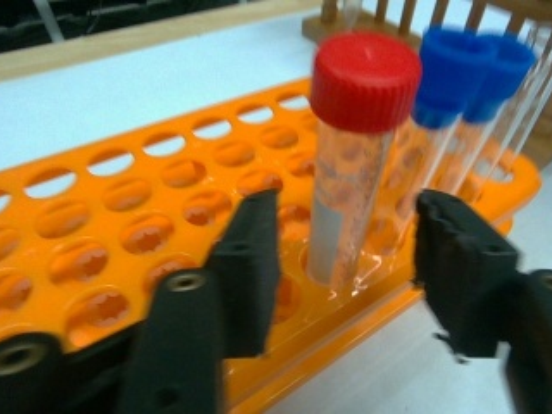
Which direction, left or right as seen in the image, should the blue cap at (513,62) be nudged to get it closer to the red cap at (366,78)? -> left
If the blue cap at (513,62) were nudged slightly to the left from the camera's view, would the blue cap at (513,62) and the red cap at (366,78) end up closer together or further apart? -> closer together
